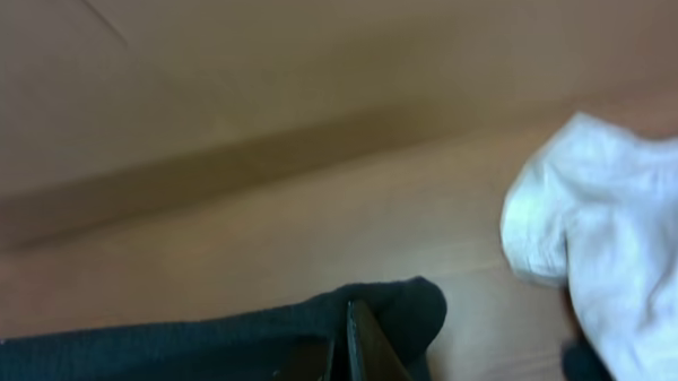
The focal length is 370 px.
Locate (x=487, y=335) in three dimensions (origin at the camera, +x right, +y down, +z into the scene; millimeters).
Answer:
(142, 138, 350)

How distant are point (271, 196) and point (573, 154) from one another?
1.159 ft

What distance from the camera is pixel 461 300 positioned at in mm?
370

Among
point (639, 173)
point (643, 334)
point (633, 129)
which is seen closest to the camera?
point (643, 334)

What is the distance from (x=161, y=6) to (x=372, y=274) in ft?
1.030

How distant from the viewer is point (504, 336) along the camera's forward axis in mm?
346

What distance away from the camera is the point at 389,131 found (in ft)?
1.406

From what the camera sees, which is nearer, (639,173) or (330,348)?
(330,348)

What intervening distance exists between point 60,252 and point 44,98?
0.335 m

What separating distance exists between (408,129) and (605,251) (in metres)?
0.226

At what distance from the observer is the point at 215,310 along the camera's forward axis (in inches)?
17.32

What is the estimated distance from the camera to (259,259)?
1.484 feet

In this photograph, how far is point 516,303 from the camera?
35.5 cm

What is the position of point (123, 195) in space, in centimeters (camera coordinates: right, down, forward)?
(-27.7, 0.6, 47.1)

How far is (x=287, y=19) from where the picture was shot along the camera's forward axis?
277 millimetres

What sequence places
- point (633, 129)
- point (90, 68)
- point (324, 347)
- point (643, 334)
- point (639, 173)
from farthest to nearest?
point (633, 129) > point (639, 173) > point (90, 68) > point (643, 334) > point (324, 347)

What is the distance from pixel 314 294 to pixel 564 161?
30.3 centimetres

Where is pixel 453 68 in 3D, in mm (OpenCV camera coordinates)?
(110, -117, 348)

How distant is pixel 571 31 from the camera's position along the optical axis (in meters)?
0.325

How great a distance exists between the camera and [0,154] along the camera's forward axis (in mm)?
367

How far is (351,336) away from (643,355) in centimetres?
30.2

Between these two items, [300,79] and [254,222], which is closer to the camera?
[300,79]

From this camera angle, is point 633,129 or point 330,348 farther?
point 633,129
